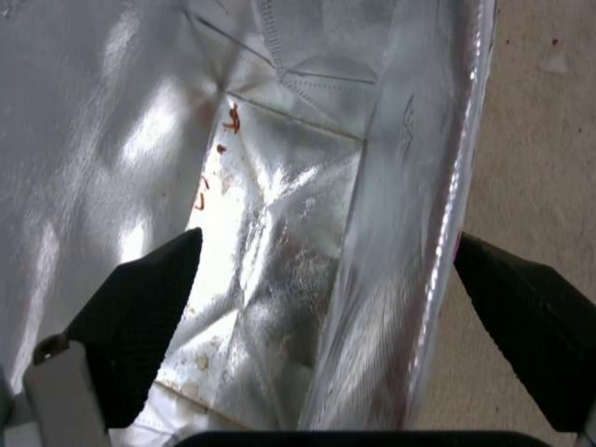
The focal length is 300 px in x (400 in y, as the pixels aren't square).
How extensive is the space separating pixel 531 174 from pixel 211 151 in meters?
0.345

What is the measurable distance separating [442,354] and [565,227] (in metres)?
0.156

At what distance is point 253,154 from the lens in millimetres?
347

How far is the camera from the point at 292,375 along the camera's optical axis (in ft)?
1.010

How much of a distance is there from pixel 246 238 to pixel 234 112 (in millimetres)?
113

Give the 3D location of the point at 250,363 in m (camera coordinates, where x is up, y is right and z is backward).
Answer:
(-0.108, -0.050, -0.313)

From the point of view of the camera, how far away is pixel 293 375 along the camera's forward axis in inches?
12.12

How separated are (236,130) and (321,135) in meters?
0.099

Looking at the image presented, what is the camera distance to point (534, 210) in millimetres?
302

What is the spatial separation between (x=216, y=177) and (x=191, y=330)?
12.9cm

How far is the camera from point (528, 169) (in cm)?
30.9

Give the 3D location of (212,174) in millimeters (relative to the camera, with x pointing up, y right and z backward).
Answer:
(44, -99, -345)

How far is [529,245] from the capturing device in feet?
0.976

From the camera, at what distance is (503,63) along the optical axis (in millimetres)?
329

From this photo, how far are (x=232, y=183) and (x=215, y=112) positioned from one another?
0.214ft

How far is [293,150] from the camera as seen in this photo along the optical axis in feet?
1.128

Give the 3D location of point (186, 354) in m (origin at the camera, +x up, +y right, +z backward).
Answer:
(-0.102, -0.117, -0.315)

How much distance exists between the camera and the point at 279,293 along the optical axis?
322mm
